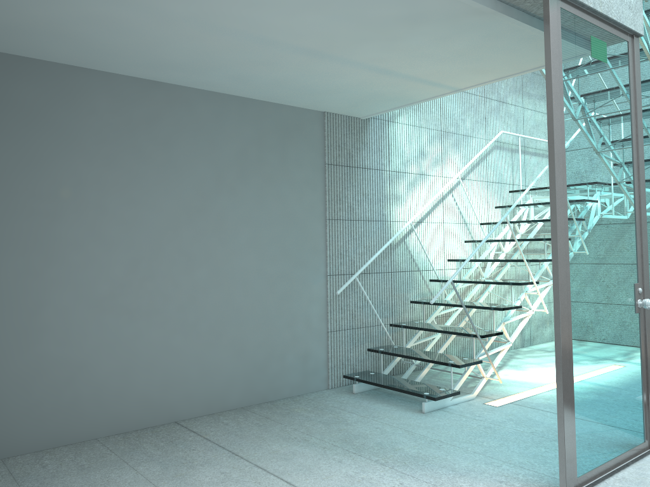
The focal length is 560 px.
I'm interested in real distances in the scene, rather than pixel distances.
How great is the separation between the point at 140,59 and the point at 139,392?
1.83 metres

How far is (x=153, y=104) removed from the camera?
3298 millimetres

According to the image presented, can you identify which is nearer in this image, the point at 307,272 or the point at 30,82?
the point at 30,82

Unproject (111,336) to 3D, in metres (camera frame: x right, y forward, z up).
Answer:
(-1.17, 3.08, -0.62)

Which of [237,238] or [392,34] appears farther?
[237,238]

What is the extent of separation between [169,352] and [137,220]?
0.79 meters

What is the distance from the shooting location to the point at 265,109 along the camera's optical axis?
3790 mm

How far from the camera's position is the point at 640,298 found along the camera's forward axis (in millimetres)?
2728

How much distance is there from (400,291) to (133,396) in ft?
7.25

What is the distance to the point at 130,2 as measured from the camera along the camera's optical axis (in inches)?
89.5

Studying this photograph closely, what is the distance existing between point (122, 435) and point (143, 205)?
1.27m

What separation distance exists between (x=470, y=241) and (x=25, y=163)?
344 cm

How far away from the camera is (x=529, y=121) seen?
5.83m

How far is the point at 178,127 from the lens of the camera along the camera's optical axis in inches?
133

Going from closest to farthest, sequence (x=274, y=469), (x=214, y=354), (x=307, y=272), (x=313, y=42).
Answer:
1. (x=274, y=469)
2. (x=313, y=42)
3. (x=214, y=354)
4. (x=307, y=272)

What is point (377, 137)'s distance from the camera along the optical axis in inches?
174

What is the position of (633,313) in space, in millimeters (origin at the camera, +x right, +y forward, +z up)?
(1473, 2683, -427)

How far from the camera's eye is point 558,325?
2.25 meters

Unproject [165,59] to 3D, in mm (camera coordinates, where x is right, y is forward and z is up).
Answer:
(-837, 2948, 864)

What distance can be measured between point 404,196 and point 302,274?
3.91ft

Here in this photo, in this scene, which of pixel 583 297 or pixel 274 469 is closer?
pixel 583 297

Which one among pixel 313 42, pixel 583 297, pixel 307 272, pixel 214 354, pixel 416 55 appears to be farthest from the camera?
pixel 307 272

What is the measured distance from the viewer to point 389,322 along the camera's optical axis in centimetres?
442
